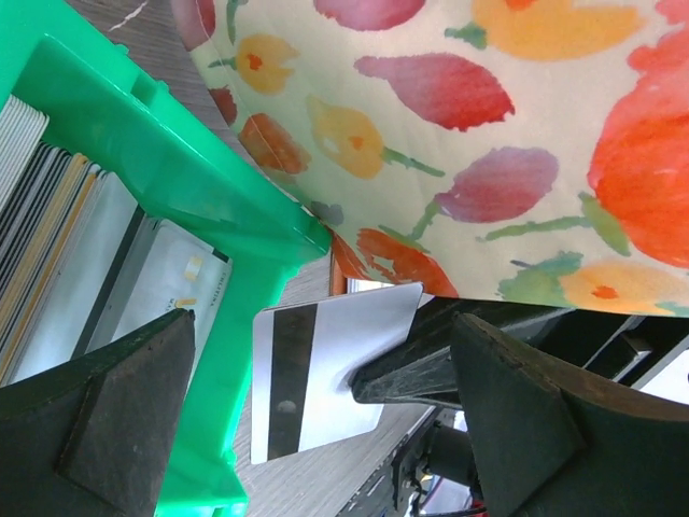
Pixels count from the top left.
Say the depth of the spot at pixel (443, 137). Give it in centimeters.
12.9 centimetres

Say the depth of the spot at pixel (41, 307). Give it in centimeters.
14.2 centimetres

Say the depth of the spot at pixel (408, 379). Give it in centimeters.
16.2 centimetres

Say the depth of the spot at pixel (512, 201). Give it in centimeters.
13.0 centimetres

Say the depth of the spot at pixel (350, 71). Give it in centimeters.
13.1 centimetres

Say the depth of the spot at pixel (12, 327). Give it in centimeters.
13.5 centimetres

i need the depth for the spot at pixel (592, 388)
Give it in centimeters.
8.1 centimetres

